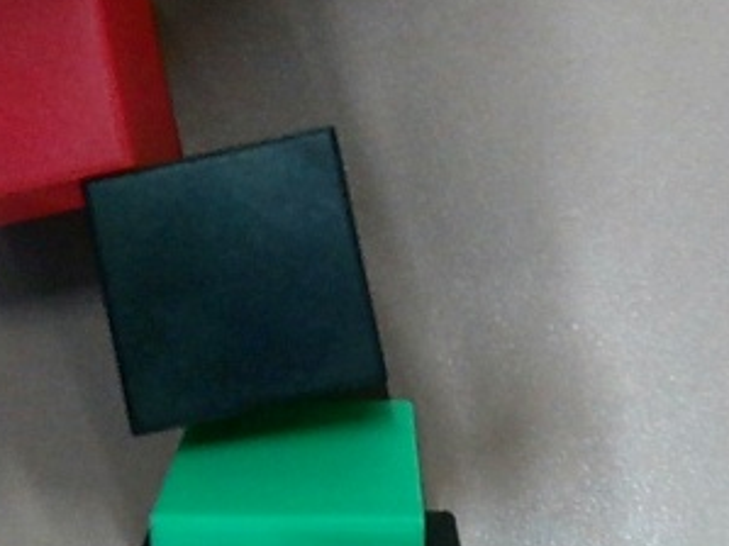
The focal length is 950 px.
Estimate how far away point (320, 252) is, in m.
0.12
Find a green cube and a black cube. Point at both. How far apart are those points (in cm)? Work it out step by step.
Green cube: at (291, 510), depth ≈ 11.9 cm
Black cube: at (230, 264), depth ≈ 12.2 cm
Gap across the image ≈ 3.2 cm
Depth gap = 12.2 - 11.9 = 0.3 cm
Distance = sqrt(gap across the image^2 + depth gap^2) = sqrt(3.2^2 + 0.3^2) = 3.2 cm
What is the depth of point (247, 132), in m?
0.16
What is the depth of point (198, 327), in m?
0.12
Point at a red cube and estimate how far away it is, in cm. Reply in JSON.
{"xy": [8, 84], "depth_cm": 12.2}
